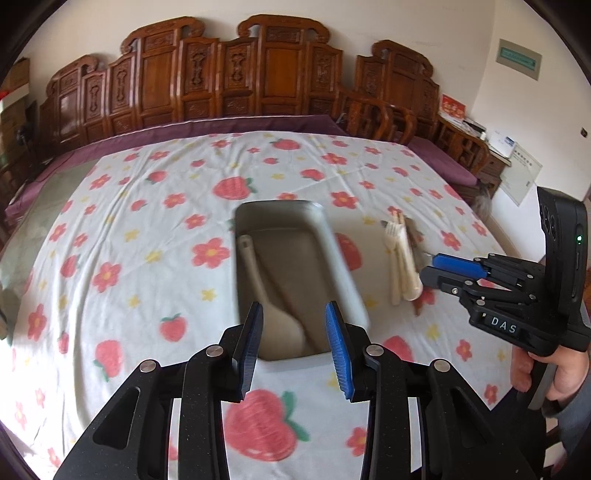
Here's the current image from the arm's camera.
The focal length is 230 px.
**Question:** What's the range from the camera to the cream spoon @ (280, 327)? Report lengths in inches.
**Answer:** about 8.9 in

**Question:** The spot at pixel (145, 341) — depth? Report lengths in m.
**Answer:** about 0.206 m

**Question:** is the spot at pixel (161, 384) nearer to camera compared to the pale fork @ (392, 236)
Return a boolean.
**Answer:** true

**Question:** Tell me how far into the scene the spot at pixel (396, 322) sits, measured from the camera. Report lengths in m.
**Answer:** about 0.264 m

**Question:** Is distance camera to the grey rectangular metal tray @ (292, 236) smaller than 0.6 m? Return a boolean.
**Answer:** true

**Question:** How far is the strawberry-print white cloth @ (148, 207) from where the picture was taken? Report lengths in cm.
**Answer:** about 35.1 cm

